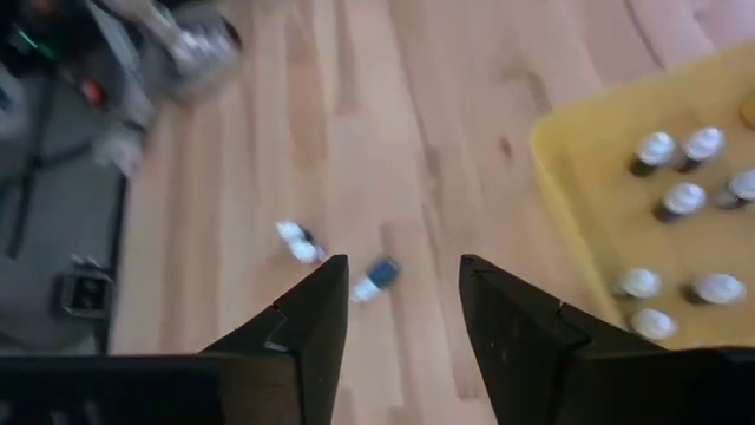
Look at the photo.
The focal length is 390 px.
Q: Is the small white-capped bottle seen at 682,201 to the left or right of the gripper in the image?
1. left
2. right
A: 2. right
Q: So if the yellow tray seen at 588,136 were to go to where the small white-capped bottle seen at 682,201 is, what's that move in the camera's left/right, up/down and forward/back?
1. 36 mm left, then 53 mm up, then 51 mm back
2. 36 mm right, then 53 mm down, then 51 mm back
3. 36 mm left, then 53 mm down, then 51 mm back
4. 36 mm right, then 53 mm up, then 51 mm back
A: 2. 36 mm right, then 53 mm down, then 51 mm back
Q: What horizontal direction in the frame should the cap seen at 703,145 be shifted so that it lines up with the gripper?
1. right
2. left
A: 2. left
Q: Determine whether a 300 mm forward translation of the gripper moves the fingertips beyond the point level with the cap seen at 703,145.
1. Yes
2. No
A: 1. Yes
